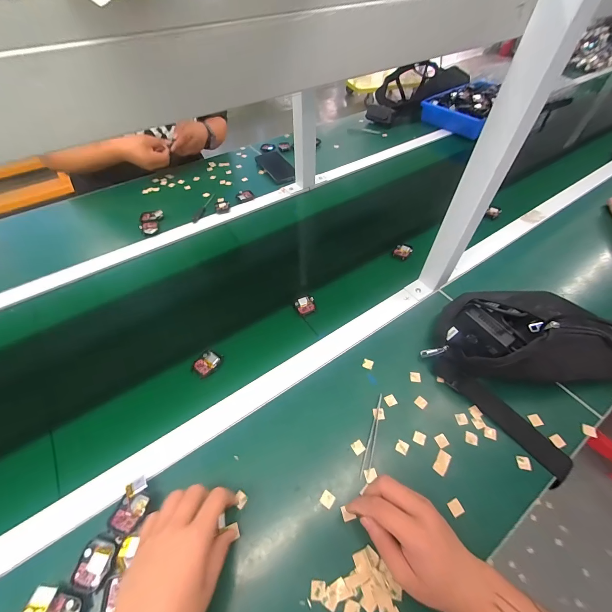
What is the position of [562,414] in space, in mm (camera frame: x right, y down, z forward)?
(375, 159, 428)

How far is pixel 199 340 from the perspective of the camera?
28.40 inches

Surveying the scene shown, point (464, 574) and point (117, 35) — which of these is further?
point (464, 574)

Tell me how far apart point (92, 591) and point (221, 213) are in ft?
2.24

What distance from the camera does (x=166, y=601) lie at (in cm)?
24.5

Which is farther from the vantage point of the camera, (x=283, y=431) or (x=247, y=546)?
(x=283, y=431)

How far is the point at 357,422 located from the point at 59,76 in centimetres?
44.1

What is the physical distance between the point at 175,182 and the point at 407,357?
2.568 ft

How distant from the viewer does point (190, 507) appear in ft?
0.98

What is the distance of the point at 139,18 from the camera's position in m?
0.14

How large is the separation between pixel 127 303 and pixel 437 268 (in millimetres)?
630

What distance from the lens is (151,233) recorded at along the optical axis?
26.29 inches

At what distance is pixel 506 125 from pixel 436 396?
14.52 inches

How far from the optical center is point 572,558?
902 millimetres

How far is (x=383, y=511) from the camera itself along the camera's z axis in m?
0.30

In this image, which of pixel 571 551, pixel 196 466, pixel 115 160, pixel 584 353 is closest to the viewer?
pixel 196 466

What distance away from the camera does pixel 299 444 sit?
15.96 inches

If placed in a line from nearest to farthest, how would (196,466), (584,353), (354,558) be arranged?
(354,558), (196,466), (584,353)

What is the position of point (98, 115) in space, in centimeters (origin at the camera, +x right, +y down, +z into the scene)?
(-11.2, -10.2, 15.7)

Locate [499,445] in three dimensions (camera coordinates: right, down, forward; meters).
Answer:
(0.269, 0.193, 0.404)

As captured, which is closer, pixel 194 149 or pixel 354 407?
pixel 354 407

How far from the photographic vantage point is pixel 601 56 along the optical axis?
5.724 feet

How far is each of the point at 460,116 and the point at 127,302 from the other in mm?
1153
